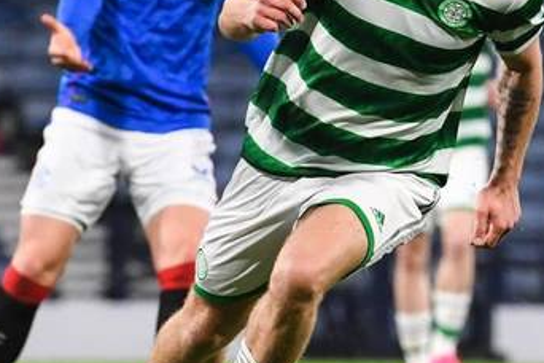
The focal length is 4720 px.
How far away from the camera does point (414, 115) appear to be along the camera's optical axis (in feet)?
39.2

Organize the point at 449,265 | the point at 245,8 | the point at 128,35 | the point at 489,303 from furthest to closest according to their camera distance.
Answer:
1. the point at 489,303
2. the point at 449,265
3. the point at 128,35
4. the point at 245,8

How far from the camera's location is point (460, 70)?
11978 millimetres

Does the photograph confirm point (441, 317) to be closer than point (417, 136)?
No

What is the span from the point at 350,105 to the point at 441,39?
29cm

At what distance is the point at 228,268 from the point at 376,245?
593mm

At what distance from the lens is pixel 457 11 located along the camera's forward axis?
11680mm

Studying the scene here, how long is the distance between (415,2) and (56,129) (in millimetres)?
3611

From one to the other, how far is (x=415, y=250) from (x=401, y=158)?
42.5ft

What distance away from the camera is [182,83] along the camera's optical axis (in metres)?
15.2

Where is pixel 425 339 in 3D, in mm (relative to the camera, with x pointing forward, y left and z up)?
(25245, -819, -845)

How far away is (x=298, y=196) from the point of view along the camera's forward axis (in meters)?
11.9

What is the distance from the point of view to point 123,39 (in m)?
15.1

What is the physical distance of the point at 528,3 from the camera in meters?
11.8

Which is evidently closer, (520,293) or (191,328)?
(191,328)

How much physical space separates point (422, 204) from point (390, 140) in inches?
8.6

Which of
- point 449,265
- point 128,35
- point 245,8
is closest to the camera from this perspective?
point 245,8

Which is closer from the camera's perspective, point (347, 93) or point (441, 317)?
point (347, 93)

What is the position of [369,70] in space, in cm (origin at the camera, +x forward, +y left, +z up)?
(1177, -24, 28)

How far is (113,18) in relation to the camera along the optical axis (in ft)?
49.6

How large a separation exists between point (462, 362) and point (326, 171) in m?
20.0

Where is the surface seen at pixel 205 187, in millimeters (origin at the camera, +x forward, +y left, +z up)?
(15280, 214, -18)

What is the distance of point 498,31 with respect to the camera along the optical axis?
11.8 metres
